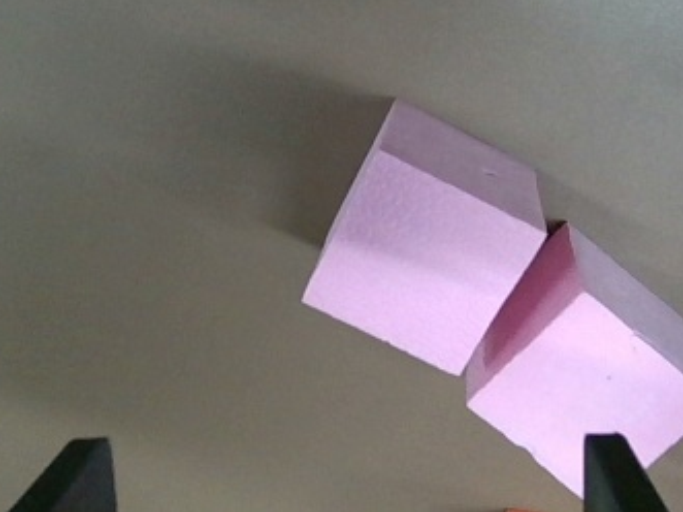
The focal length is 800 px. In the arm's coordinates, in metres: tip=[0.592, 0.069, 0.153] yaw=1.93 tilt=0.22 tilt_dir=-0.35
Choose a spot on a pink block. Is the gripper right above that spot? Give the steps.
Pink block: pixel (436, 234)
Where the gripper would land: (406, 261)
Offset right in the image ~ 0.009 m
Offset up in the image ~ 0.010 m
Image right, in the arm's axes = (cos(yaw), sin(yaw)) = (cos(1.93), sin(1.93)) = (-0.352, 0.936)
Image up, in the arm's axes = (-sin(yaw), cos(yaw)) = (-0.936, -0.352)
Move = offset right * image right + offset up * image up = 0.009 * (-0.352, 0.936) + 0.010 * (-0.936, -0.352) = (-0.013, 0.005) m
Goal = tip + move = (0.592, 0.069) + (-0.013, 0.005) = (0.579, 0.074) m
Distance to move = sqrt((-0.013)**2 + 0.005**2) = 0.014 m
Lined up (within 0.02 m)? 0.014 < 0.02, so yes
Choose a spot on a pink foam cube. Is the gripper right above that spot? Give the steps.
Pink foam cube: pixel (584, 354)
Where the gripper would land: (406, 261)
Offset right in the image ~ 0.057 m
Offset up in the image ~ -0.032 m
Image right, in the arm's axes = (cos(yaw), sin(yaw)) = (cos(1.93), sin(1.93)) = (-0.352, 0.936)
Image up, in the arm's axes = (-sin(yaw), cos(yaw)) = (-0.936, -0.352)
Move = offset right * image right + offset up * image up = 0.057 * (-0.352, 0.936) + (-0.032) * (-0.936, -0.352) = (0.010, 0.065) m
Goal = tip + move = (0.592, 0.069) + (0.010, 0.065) = (0.602, 0.134) m
Distance to move = sqrt(0.010**2 + 0.065**2) = 0.066 m
Lined up (within 0.02 m)? 0.066 >= 0.02, so no
